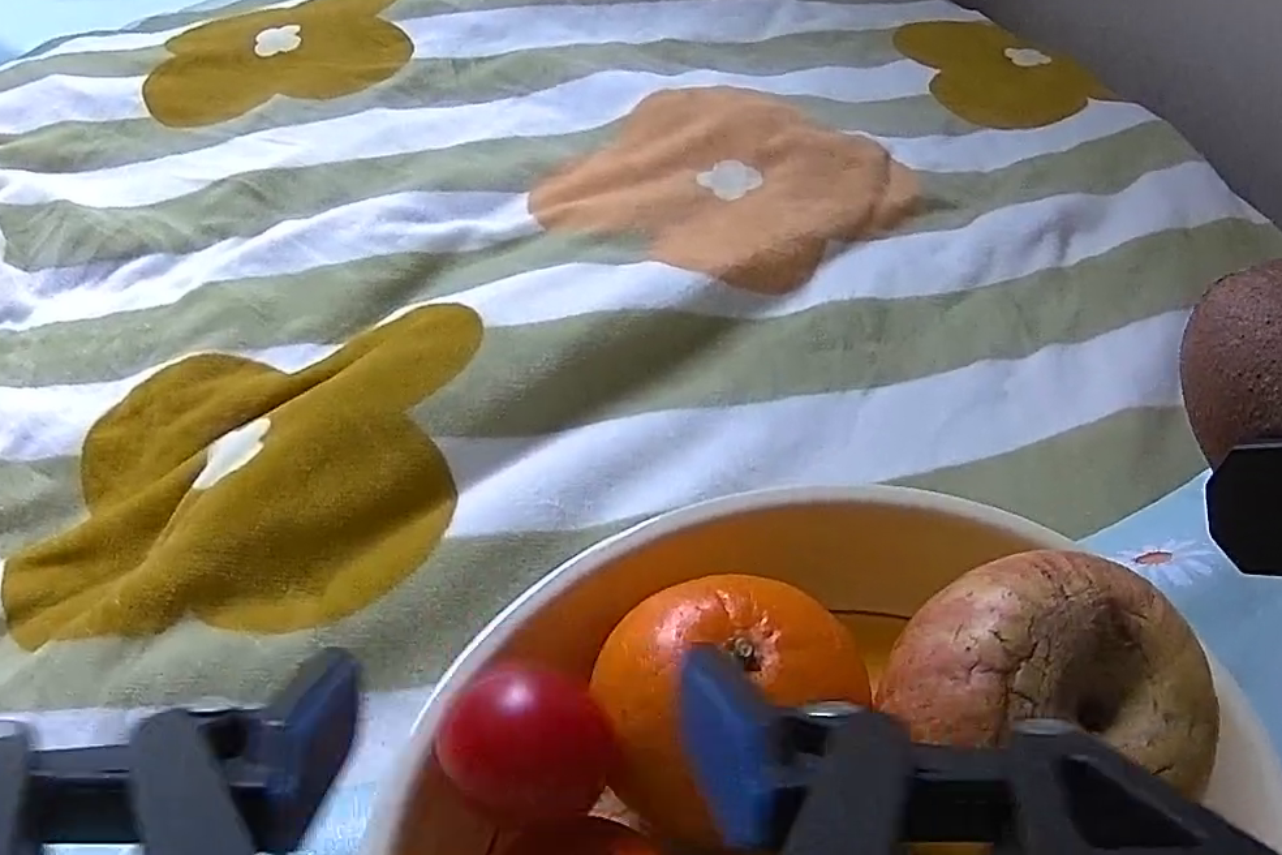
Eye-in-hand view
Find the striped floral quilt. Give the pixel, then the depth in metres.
(404, 224), 0.68 meters
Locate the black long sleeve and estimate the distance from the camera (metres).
I can't spot any black long sleeve.
